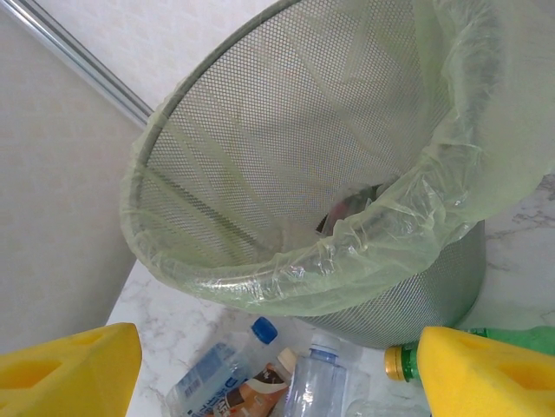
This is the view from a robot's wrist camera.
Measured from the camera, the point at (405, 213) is 5.2 inches away.
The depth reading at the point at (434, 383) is 3.4 inches.
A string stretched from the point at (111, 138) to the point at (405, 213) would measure 30.9 inches.
